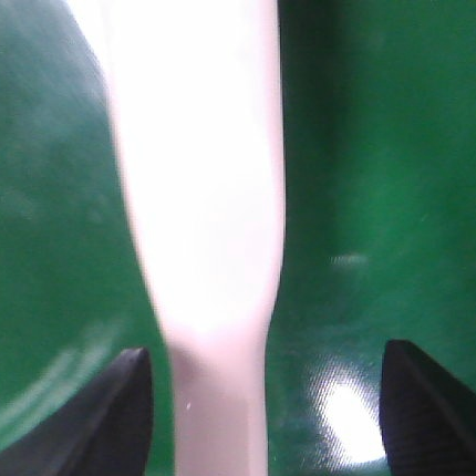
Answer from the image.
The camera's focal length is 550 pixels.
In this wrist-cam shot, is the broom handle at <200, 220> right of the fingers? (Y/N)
N

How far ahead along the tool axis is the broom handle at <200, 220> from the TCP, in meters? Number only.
0.022

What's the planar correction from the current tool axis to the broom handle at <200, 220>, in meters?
left: 0.015, then up: 0.031

